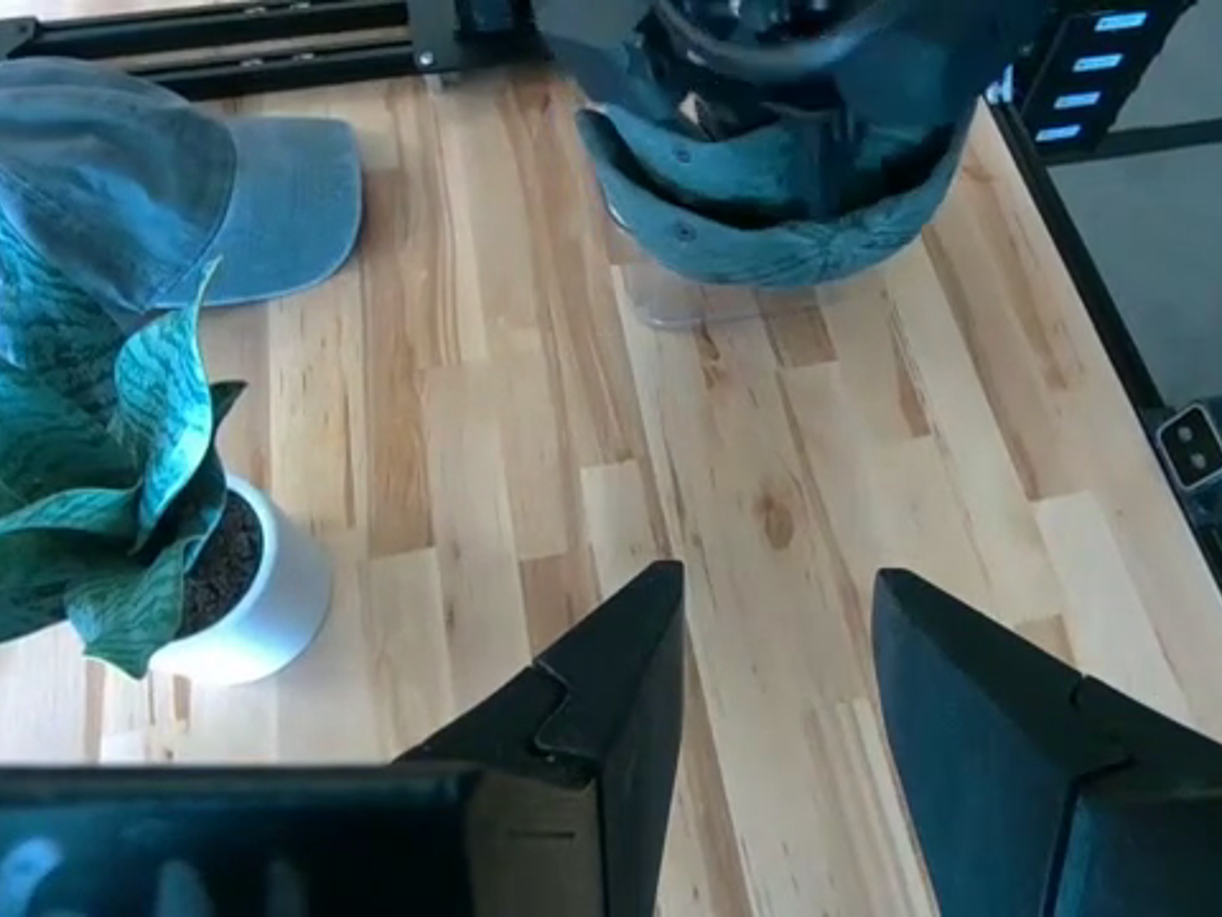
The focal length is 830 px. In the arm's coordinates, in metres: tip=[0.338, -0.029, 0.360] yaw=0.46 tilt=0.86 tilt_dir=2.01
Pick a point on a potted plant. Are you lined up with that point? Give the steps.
Potted plant: at (110, 538)
Where the gripper would land if it went straight down: (728, 841)
Error right in the image ~ -0.253 m
Error up in the image ~ 0.097 m
Image right, in the arm's axes = (cos(yaw), sin(yaw)) = (cos(0.46), sin(0.46)) = (0.896, 0.444)
Image up, in the arm's axes = (-sin(yaw), cos(yaw)) = (-0.444, 0.896)
Move = error right * image right + error up * image up = -0.253 * (0.896, 0.444) + 0.097 * (-0.444, 0.896) = (-0.270, -0.025) m
Goal = tip + move = (0.338, -0.029) + (-0.270, -0.025) = (0.068, -0.054) m
Distance to move = sqrt((-0.270)**2 + (-0.025)**2) = 0.271 m
Lined up (within 0.02 m)? 0.271 >= 0.02, so no
